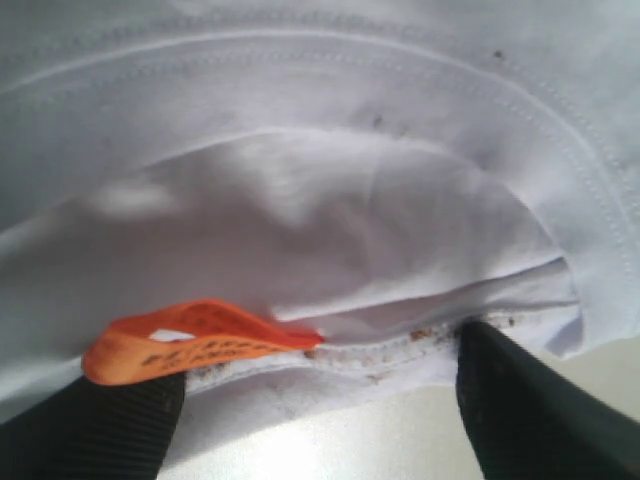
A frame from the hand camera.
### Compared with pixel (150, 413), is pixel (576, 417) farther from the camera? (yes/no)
no

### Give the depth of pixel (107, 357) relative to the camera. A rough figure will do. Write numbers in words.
nine centimetres

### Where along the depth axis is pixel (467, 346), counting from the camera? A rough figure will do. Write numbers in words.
eleven centimetres

